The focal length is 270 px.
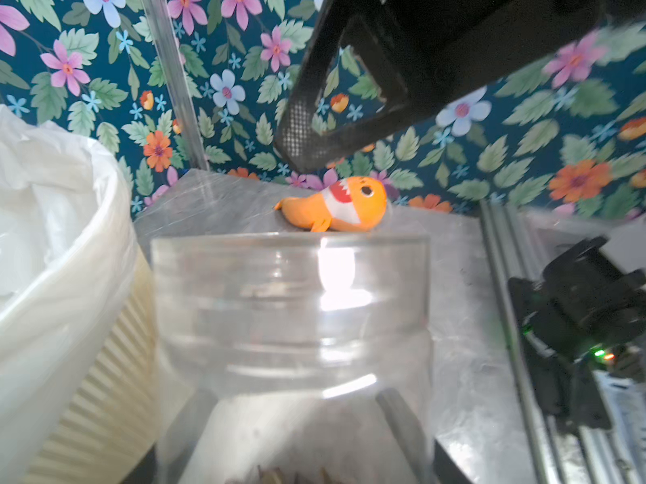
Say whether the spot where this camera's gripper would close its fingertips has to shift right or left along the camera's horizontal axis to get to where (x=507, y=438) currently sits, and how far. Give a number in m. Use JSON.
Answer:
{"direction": "right", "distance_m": 0.222}

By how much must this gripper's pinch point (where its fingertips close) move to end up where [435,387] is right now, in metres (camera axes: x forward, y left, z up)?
(0.271, -0.153, -0.128)

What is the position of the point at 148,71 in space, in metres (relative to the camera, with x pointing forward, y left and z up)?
(0.540, 0.367, 0.334)

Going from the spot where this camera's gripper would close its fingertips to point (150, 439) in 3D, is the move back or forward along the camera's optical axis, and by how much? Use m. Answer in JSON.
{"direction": "forward", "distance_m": 0.112}

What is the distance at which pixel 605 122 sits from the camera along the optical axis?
0.50 meters

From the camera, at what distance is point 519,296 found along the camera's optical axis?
0.46 meters

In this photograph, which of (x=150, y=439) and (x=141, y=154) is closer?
(x=150, y=439)

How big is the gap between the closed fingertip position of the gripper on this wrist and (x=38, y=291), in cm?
10.0

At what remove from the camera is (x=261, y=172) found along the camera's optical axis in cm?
71.5

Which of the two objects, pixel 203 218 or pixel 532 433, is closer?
pixel 532 433

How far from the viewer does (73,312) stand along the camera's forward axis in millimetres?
102

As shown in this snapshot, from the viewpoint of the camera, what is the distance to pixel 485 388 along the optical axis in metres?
0.37

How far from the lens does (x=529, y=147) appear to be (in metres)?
0.55

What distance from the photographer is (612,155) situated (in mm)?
525

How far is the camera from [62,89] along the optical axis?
40.2 centimetres

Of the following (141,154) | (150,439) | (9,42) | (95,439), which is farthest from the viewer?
(141,154)

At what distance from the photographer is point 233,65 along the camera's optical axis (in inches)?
22.10

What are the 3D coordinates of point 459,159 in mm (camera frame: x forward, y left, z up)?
(590, -280, 160)

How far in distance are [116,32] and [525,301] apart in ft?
2.71

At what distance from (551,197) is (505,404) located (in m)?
0.44

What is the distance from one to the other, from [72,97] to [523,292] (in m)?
0.80

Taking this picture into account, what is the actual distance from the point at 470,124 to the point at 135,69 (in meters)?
0.67

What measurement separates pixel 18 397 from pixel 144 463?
0.239 ft

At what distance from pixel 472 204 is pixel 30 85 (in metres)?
0.83

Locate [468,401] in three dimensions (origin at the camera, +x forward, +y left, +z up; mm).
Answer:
(357, -182, -190)

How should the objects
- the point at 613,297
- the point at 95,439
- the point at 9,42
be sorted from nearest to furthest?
the point at 95,439 → the point at 613,297 → the point at 9,42

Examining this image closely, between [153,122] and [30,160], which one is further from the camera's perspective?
[153,122]
